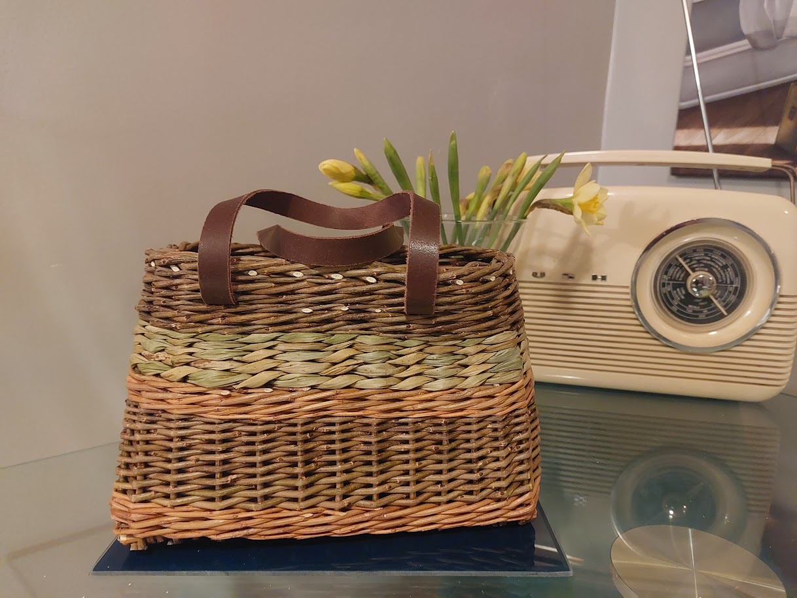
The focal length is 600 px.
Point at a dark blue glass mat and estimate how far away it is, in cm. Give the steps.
Pixel: (364, 554)
Endpoints: (101, 558), (559, 550)
Size in pixels = sqrt((559 - 101)^2 + (558 - 550)^2) = 458 px
True size ≈ 30.8 cm
Distance = focal length * true size / size in pixels = 600 * 30.8 / 458 = 40.3 cm
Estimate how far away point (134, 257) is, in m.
0.559
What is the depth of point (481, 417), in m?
0.405
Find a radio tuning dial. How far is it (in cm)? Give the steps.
Pixel: (705, 285)
Endpoints: (633, 303), (776, 266)
Size in pixels = sqrt((776 - 633)^2 + (303 - 266)^2) = 148 px
True size ≈ 15.0 cm
Distance = focal length * true size / size in pixels = 600 * 15.0 / 148 = 60.8 cm
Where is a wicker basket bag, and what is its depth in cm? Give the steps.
Pixel: (324, 382)
Endpoints: (127, 404), (529, 363)
Size in pixels = sqrt((529 - 127)^2 + (404 - 363)^2) = 404 px
True size ≈ 26.6 cm
Distance = focal length * true size / size in pixels = 600 * 26.6 / 404 = 39.5 cm
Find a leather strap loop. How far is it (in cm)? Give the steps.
Pixel: (328, 245)
Endpoints: (201, 240), (438, 240)
Size in pixels = 438 - 201 = 237 px
True size ≈ 16.1 cm
Distance = focal length * true size / size in pixels = 600 * 16.1 / 237 = 40.8 cm
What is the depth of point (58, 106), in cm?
50.9
